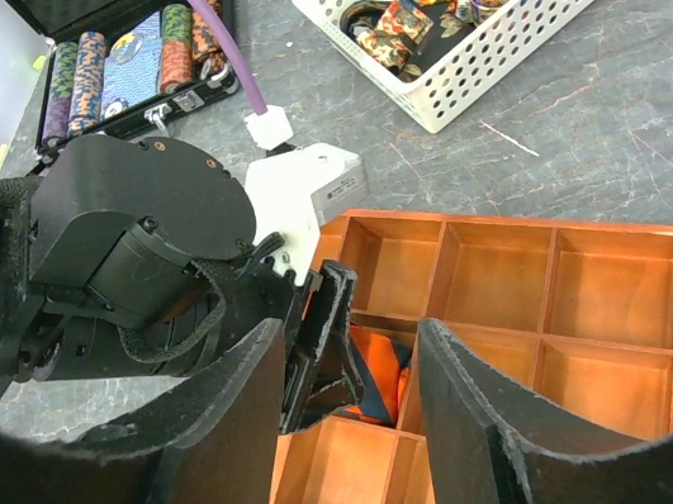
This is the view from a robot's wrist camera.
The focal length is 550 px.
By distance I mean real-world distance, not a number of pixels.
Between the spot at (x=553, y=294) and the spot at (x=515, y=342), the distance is 48 mm.
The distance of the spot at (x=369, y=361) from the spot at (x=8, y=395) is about 468 mm.
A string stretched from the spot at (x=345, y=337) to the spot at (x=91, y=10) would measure 713 mm.
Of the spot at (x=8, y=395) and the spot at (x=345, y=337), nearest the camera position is the spot at (x=345, y=337).
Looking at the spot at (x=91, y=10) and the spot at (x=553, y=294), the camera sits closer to the spot at (x=553, y=294).
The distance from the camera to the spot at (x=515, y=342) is 396 mm.
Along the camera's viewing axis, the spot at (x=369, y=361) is 384 mm out.
